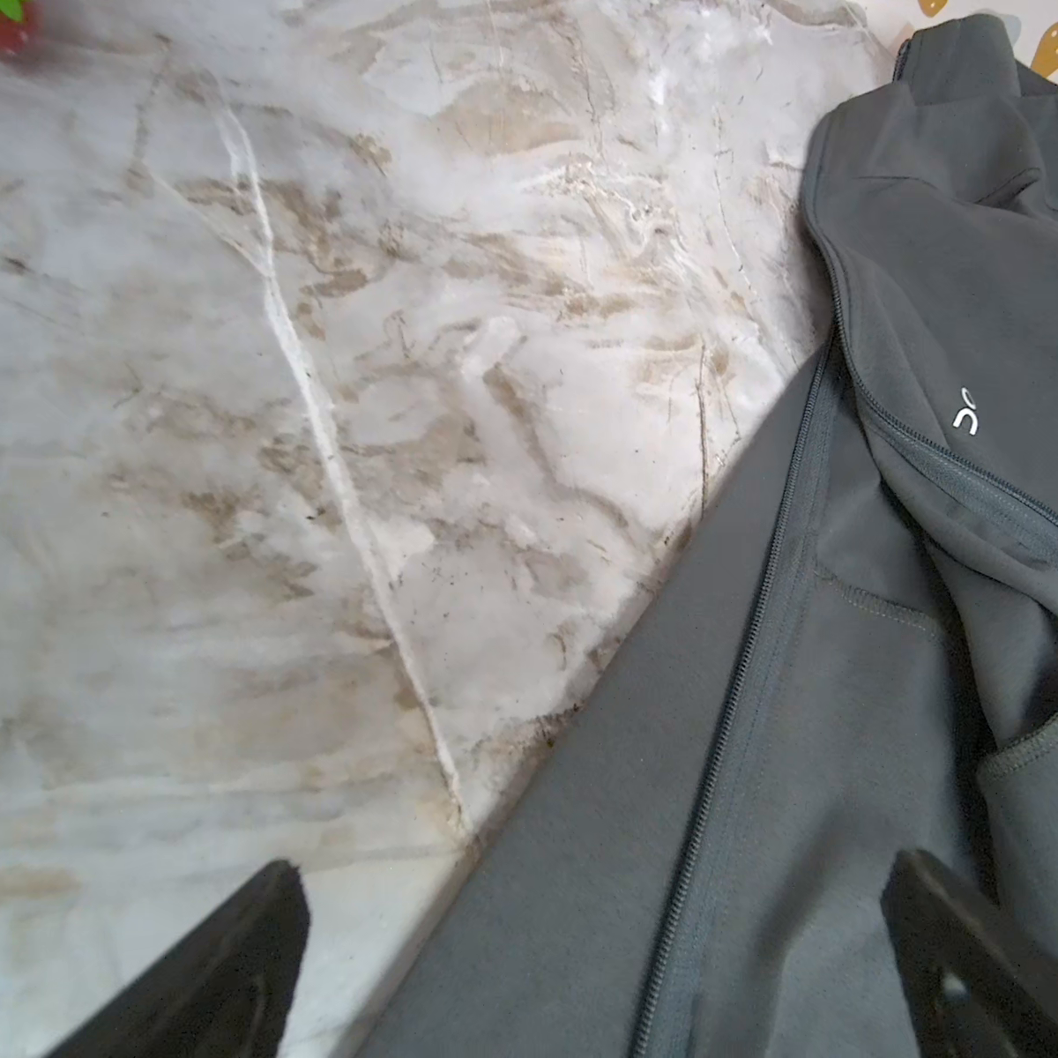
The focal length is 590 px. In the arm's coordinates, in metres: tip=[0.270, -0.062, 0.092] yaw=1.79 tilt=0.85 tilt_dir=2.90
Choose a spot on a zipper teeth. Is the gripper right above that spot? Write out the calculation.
Zipper teeth: pixel (731, 703)
Spot straight below the gripper: (448, 829)
Offset right in the picture: about 0.094 m
Offset up in the picture: about 0.033 m
Picture right, in the arm's axes = (cos(yaw), sin(yaw)) = (cos(1.79), sin(1.79)) = (-0.217, 0.976)
Picture up, in the arm's axes = (-sin(yaw), cos(yaw)) = (-0.976, -0.217)
Move = offset right * picture right + offset up * picture up = 0.094 * (-0.217, 0.976) + 0.033 * (-0.976, -0.217) = (-0.053, 0.085) m
New position = tip + move = (0.270, -0.062) + (-0.053, 0.085) = (0.217, 0.023) m
Length of the move = sqrt((-0.053)^2 + 0.085^2) = 0.100 m
Lined up (within 0.02 m)? 0.100 >= 0.02, so no
